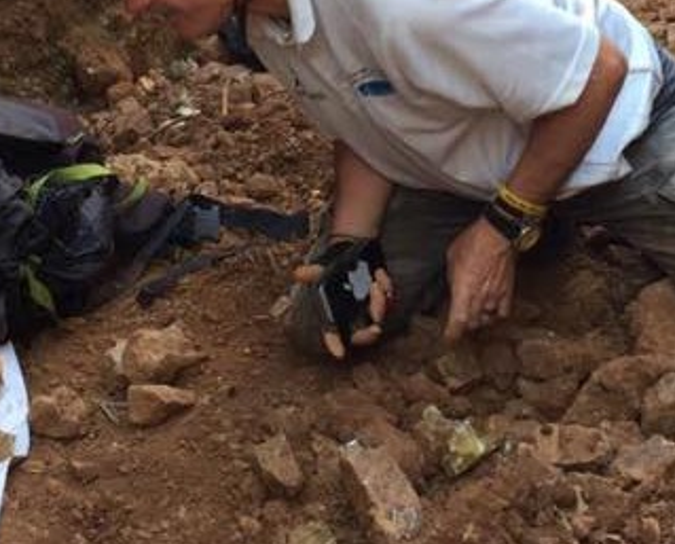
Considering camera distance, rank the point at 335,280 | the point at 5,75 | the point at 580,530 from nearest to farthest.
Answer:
the point at 580,530, the point at 335,280, the point at 5,75

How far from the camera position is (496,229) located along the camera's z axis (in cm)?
334

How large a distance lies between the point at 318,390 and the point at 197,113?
1.33 m

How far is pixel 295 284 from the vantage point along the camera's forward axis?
378cm

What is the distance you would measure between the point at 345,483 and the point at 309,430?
225 millimetres

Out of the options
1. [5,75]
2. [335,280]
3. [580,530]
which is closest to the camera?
[580,530]

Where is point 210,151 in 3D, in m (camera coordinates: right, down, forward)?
(-0.33, -0.32, 4.44)

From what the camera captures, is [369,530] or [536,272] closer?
[369,530]

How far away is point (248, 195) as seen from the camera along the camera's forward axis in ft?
14.0

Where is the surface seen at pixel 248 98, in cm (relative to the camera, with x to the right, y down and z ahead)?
(-24, -47, 462)

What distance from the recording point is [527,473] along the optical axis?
306 cm

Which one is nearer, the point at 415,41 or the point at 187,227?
the point at 415,41

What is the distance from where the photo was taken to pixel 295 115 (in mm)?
4514

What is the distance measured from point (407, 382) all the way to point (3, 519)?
0.86 m

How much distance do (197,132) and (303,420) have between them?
1363 millimetres

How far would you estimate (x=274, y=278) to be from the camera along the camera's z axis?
3.87 m

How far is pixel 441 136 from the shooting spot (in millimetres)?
3324

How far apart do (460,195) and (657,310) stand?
1.60 ft

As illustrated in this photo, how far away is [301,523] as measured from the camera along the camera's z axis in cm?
318

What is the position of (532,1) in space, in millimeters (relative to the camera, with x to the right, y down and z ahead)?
(350, -487, 3054)

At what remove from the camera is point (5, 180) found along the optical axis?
3708 millimetres

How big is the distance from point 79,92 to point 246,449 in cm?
167

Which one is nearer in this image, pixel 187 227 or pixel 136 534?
pixel 136 534
